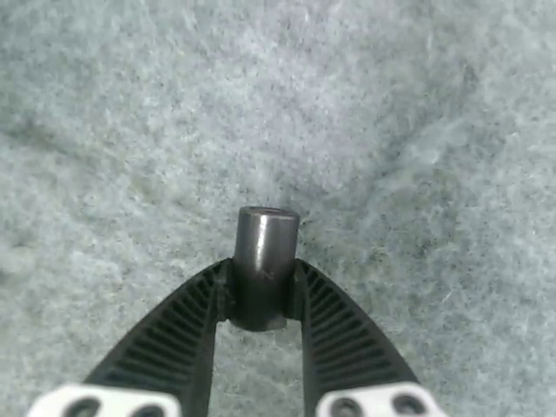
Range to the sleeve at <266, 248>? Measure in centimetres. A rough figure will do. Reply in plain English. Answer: The camera is separated from the sleeve at <266, 248> by 12 cm.
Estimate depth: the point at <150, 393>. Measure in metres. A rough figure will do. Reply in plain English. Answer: Along the camera's viewing axis, the point at <150, 393> is 0.07 m out.
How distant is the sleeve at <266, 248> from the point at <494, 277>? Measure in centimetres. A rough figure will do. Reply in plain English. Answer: The real-world distance between the point at <494, 277> and the sleeve at <266, 248> is approximately 9 cm.
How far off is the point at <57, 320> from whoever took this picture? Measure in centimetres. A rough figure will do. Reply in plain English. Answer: The camera is separated from the point at <57, 320> by 13 cm.
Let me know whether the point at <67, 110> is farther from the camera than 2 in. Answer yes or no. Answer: Yes.
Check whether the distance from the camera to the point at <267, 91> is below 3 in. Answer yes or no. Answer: No.
